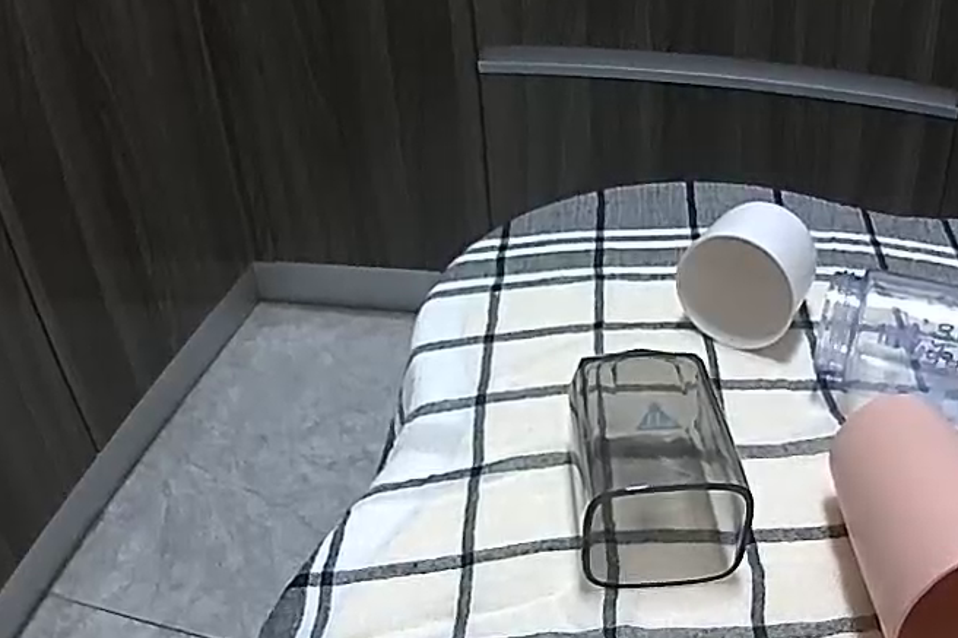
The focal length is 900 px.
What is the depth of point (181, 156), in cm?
110.5
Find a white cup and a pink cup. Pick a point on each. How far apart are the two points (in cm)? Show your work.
White cup: at (742, 285), depth ~ 45.8 cm
Pink cup: at (904, 501), depth ~ 31.5 cm
Offset in the image plane ~ 10.8 cm
Depth offset = 45.8 - 31.5 = 14.3 cm
Total distance = sqrt(offset in the image plane**2 + depth offset**2) = sqrt(10.8**2 + 14.3**2) = 17.9 cm
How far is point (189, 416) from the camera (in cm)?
122.4
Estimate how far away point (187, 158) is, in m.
1.120
